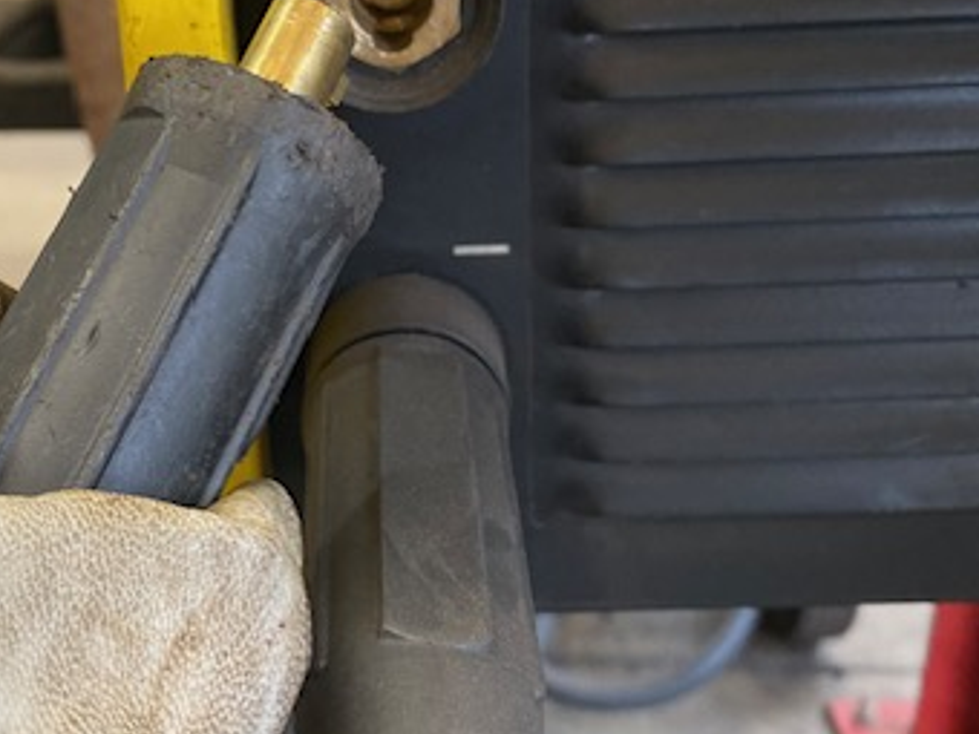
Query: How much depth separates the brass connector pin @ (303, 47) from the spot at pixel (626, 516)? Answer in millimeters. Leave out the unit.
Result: 69
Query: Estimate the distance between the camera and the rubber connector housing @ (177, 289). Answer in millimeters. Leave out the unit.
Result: 296
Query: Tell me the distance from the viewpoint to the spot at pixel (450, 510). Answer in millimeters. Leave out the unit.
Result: 315
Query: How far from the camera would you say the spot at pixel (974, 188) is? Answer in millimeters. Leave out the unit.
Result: 356
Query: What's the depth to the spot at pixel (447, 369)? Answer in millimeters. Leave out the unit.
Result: 342
